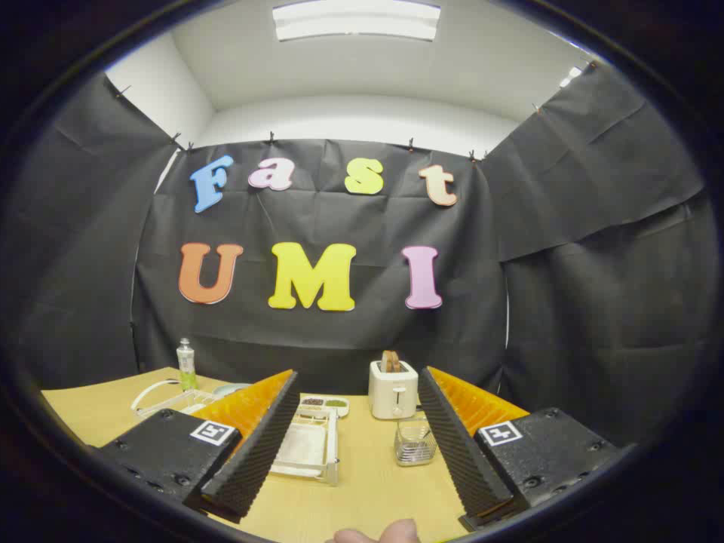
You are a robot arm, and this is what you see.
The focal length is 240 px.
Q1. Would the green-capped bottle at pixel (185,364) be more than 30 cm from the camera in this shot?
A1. Yes.

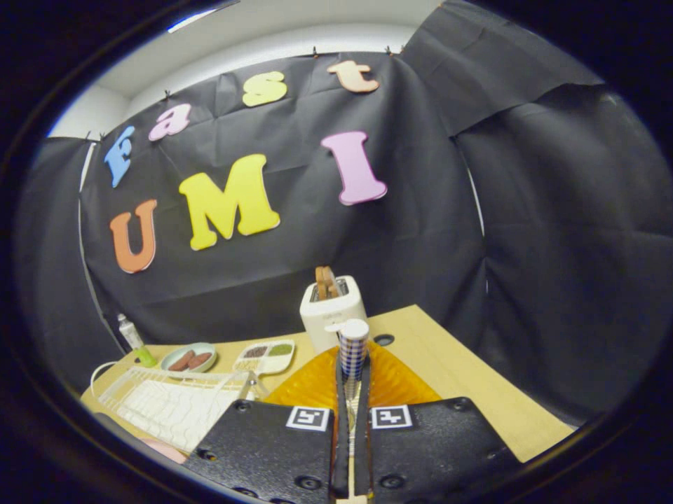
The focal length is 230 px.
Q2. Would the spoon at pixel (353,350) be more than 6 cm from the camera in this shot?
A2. Yes.

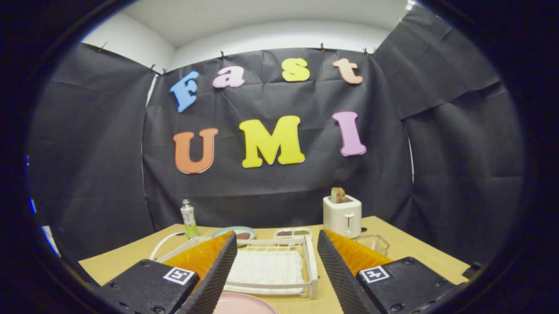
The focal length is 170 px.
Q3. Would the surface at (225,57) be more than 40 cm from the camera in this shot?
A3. Yes.

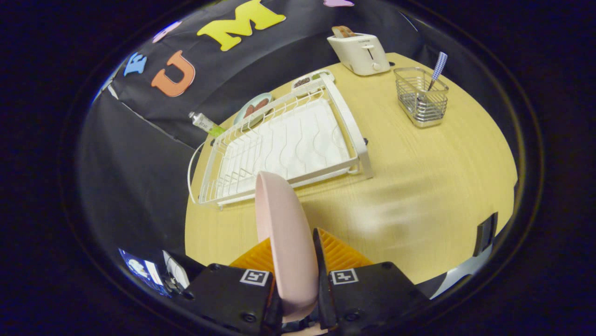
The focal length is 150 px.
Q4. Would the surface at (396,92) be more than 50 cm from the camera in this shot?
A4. No.

